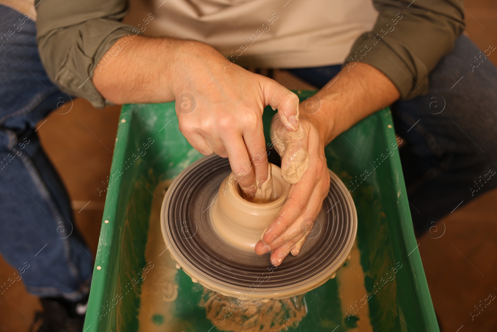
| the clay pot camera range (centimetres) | 61.4 |
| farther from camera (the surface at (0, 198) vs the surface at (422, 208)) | surface at (422, 208) |
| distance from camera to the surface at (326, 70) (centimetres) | 82.4 |
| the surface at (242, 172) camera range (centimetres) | 58.8 |
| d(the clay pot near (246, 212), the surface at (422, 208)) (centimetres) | 37.8 |
